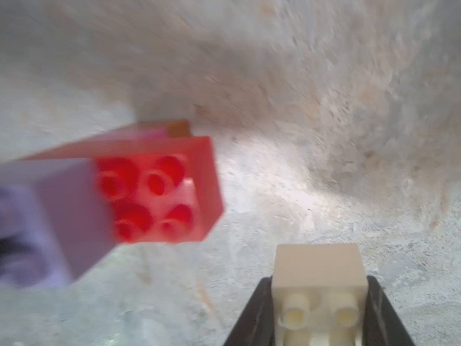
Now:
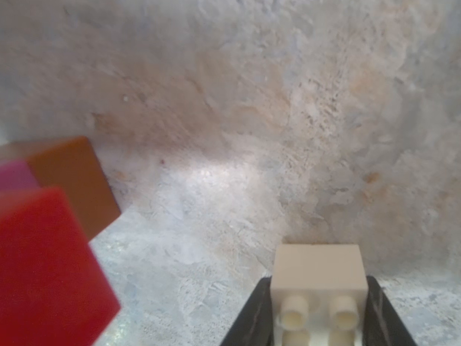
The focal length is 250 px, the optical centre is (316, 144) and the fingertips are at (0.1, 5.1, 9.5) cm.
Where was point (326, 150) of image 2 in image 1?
[341, 135]
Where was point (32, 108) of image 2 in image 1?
[157, 100]
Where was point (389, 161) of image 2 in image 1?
[381, 143]
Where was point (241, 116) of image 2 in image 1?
[288, 110]
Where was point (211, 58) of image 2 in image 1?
[274, 74]
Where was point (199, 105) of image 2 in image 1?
[263, 102]
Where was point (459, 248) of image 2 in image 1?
[428, 207]
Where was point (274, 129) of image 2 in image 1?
[309, 119]
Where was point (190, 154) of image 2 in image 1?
[253, 133]
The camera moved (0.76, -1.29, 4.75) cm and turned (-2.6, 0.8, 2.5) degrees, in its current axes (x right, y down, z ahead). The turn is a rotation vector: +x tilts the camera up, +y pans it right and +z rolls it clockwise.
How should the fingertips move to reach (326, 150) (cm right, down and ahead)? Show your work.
Match in image 1: (341, 135)
Lens distortion: small
Corrected for the turn = (341, 135) rotated by (2.6, -0.8, -2.5) degrees = (337, 123)
Disparity in y = 123 − 150 = -27 px
Pixels from centre = 123 − 144 = -21 px
Depth = (focal length × move down − pixels from centre × move ahead) ÷ disparity = (250 × (-1.29) − (-21) × 4.75) ÷ (-27) = (-322.5 − (-99.75)) ÷ (-27) = -222.75 ÷ (-27) = 8.2 cm
Right of the camera = (x − centre x) × depth ÷ focal length = (326 − 316) × 8.2 ÷ 250 = 0.3 cm
Down from the camera = (y − centre y) × depth ÷ focal length = (150 − 144) × 8.2 ÷ 250 = 0.2 cm
From the fingertips = (right, down, depth) − fingertips = (0.3, 0.2, 8.2) − (0.1, 5.1, 9.5) = (0.2, -4.9, -1.3) cm
Between the fingers? no
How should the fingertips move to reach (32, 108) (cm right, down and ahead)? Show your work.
Match in image 1: (157, 100)
Lens distortion: small
Corrected for the turn = (157, 100) rotated by (2.6, -0.8, -2.5) degrees = (149, 95)
Disparity in x = 149 − 32 = 117 px
Pixels from centre = 149 − 316 = -167 px
Depth = (focal length × move right − pixels from centre × move ahead) ÷ disparity = (250 × 0.76 − (-167) × 4.75) ÷ 117 = (190 − (-793.25)) ÷ 117 = 983.25 ÷ 117 = 8.4 cm
Right of the camera = (x − centre x) × depth ÷ focal length = (32 − 316) × 8.4 ÷ 250 = -9.5 cm
Down from the camera = (y − centre y) × depth ÷ focal length = (108 − 144) × 8.4 ÷ 250 = -1.2 cm
From the fingertips = (right, down, depth) − fingertips = (-9.5, -1.2, 8.4) − (0.1, 5.1, 9.5) = (-9.6, -6.3, -1.1) cm
Between the fingers? no
